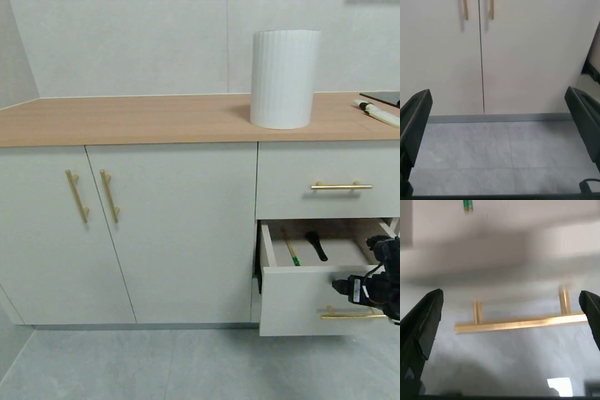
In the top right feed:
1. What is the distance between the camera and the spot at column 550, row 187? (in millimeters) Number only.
729
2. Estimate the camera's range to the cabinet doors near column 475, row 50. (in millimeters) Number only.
651
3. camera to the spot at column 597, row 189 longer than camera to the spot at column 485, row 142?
no
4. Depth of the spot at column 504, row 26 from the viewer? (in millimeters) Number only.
605
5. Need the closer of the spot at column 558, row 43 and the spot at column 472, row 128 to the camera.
spot at column 558, row 43
